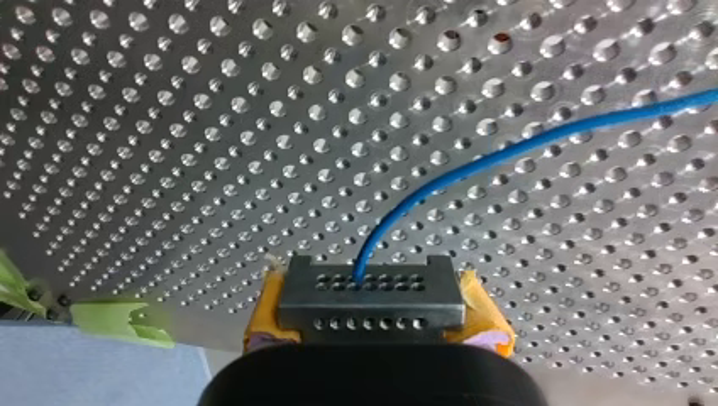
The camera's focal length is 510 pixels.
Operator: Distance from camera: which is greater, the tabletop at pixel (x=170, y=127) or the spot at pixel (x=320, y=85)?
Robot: tabletop at pixel (x=170, y=127)
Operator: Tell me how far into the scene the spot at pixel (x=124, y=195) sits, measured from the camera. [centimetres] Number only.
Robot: 32.5
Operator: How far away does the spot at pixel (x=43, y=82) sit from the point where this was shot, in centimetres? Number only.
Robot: 27.1
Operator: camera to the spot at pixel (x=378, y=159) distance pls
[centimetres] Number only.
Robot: 26.0
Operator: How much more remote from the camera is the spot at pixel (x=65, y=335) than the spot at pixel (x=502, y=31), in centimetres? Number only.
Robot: 28.8
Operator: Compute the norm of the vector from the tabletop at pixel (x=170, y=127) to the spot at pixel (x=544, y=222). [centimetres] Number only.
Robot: 20.5
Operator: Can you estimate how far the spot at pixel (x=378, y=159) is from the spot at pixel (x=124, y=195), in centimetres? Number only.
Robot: 17.2
